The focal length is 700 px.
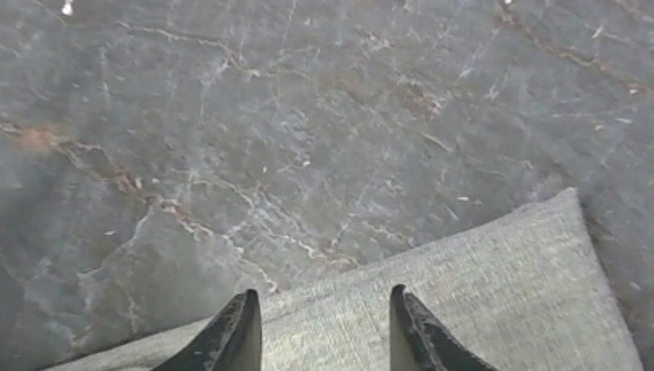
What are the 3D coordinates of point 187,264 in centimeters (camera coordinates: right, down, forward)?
(-5.1, 2.9, 25.4)

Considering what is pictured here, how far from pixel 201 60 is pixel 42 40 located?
0.243ft

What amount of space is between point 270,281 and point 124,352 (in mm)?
60

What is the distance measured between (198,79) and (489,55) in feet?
0.36

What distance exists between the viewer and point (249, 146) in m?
0.26

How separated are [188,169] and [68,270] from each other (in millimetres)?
61

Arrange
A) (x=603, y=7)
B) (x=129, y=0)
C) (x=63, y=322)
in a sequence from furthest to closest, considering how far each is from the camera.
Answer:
(x=129, y=0) → (x=63, y=322) → (x=603, y=7)

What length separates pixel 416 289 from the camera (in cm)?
23.0

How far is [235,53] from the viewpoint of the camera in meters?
0.27

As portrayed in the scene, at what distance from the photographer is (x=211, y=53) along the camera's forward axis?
10.70 inches

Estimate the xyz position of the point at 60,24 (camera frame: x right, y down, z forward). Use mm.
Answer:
(-111, -66, 293)

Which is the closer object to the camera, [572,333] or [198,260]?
[572,333]

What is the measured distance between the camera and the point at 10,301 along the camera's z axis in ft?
0.89

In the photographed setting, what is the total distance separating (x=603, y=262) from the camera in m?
0.22

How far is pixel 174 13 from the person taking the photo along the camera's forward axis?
0.919ft

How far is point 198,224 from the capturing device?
25.7 cm

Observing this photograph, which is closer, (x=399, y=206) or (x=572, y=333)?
(x=572, y=333)

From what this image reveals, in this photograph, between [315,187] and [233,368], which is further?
[315,187]

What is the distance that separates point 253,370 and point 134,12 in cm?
20.5

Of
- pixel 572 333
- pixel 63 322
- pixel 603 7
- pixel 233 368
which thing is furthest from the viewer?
pixel 63 322

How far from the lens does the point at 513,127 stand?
0.24 m

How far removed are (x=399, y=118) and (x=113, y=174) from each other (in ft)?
0.37

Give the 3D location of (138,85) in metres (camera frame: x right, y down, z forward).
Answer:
(-0.074, -0.039, 0.277)
